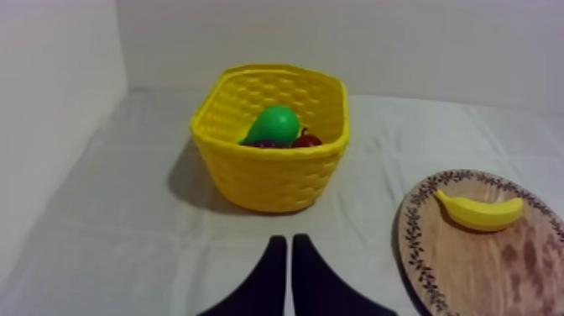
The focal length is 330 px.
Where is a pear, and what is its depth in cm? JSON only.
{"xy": [274, 125], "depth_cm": 45.3}
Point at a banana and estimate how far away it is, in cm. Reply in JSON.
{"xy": [480, 212], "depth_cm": 36.8}
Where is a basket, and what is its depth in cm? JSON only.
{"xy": [270, 180], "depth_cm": 35.2}
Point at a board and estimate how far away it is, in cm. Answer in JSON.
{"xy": [478, 260], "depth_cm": 33.4}
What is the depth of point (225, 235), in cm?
37.5
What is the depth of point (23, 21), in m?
0.307
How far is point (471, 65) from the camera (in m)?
0.624
